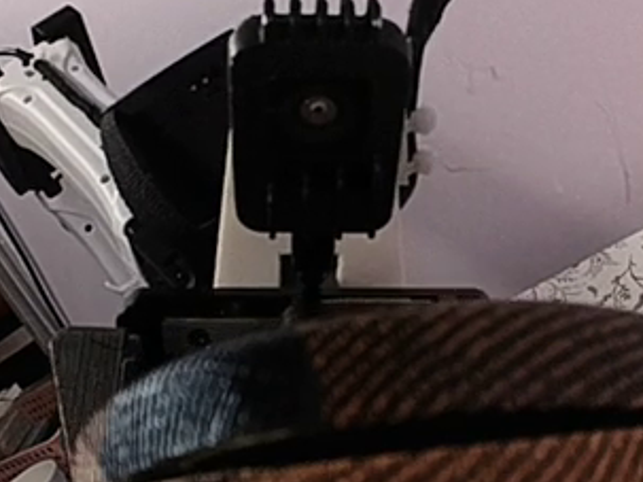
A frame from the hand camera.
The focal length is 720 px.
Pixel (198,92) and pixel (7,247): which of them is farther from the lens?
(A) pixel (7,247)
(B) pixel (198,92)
A
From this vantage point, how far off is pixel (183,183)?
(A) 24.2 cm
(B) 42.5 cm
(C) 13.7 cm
A
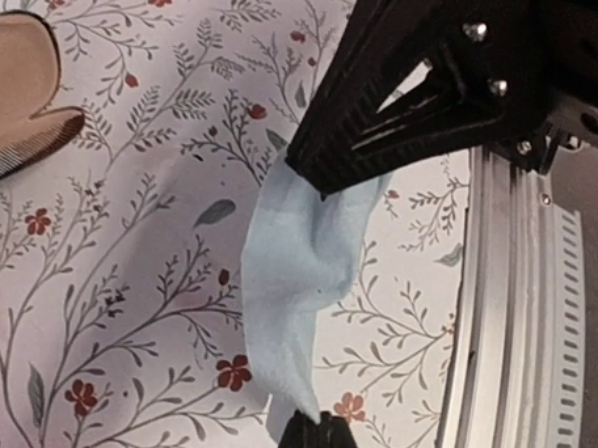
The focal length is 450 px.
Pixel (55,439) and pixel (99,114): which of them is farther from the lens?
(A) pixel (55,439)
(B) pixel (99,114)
B
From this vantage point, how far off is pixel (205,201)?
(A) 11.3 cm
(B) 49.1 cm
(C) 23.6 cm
C
